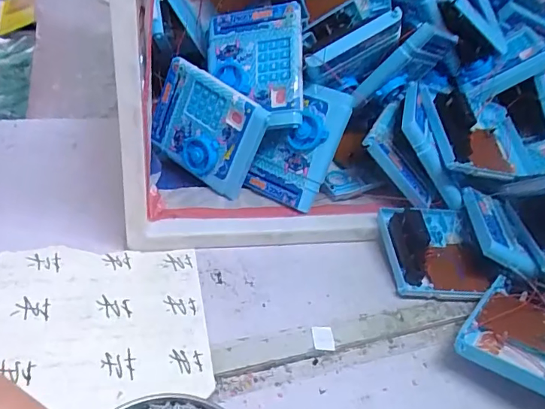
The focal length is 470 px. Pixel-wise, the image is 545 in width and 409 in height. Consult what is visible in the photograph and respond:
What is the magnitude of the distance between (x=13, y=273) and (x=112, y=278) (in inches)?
3.95

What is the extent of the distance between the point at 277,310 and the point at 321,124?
0.252 meters

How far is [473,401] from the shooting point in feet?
1.438

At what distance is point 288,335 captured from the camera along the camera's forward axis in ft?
1.529

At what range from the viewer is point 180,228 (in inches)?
22.43

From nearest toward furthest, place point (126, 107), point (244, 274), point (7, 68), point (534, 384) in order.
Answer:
point (534, 384), point (126, 107), point (244, 274), point (7, 68)

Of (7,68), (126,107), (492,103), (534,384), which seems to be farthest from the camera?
(7,68)

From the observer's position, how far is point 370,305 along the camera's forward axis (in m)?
0.518

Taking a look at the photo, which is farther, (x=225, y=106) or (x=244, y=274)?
(x=225, y=106)

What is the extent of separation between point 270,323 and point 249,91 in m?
0.303

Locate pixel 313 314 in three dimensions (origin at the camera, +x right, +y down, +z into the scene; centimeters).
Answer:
(4.4, 11.7, 49.4)

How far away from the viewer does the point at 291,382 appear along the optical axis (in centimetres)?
42.8

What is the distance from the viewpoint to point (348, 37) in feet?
1.924

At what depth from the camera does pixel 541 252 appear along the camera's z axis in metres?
0.530

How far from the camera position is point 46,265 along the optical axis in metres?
0.510

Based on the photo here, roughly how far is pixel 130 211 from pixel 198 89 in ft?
0.642

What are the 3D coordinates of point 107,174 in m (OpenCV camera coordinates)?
(-0.236, -0.043, 0.669)

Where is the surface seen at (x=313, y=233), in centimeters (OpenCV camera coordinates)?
(5.3, 3.7, 60.4)

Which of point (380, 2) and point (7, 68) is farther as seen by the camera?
point (7, 68)

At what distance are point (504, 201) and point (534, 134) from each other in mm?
213

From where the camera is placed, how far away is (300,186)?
62.0 centimetres

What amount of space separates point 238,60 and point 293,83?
0.290ft

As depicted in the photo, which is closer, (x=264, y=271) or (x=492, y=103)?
(x=264, y=271)
